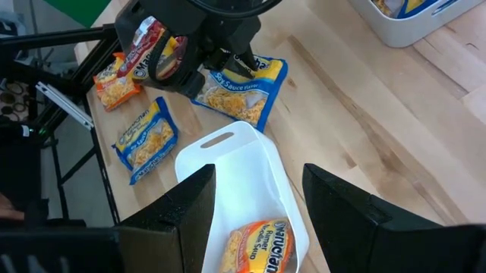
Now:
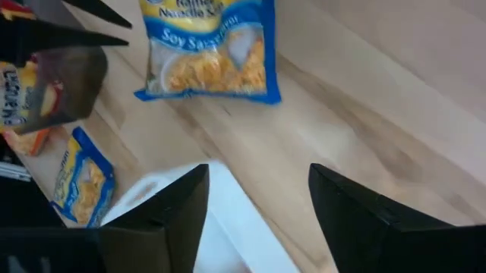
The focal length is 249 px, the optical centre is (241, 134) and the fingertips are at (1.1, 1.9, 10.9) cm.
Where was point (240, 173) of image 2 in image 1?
[283, 152]
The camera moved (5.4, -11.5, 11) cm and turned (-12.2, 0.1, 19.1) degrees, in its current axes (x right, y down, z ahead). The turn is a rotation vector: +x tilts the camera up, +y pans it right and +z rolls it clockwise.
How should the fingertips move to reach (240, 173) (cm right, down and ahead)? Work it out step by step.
Same point in image 1: (283, 152)
Lens distortion: small
Corrected for the turn = (283, 152) rotated by (12.2, -0.1, -19.1) degrees = (278, 85)
Disparity in y = 85 − 173 = -88 px
Pixels from centre = 85 − 134 = -49 px
Depth = (focal length × move down − pixels from centre × move ahead) / disparity = (249 × (-11.5) − (-49) × 11) / (-88) = (-2863.5 − (-539)) / (-88) = -2324.5 / (-88) = 26.4 cm
Right of the camera = (x − centre x) × depth / focal length = (240 − 241) × 26.4 / 249 = -0.1 cm
Down from the camera = (y − centre y) × depth / focal length = (173 − 134) × 26.4 / 249 = 4.1 cm
From the fingertips = (right, down, depth) − fingertips = (-0.1, 4.1, 26.4) − (1.1, 1.9, 10.9) = (-1.2, 2.2, 15.5) cm
Between the fingers? no
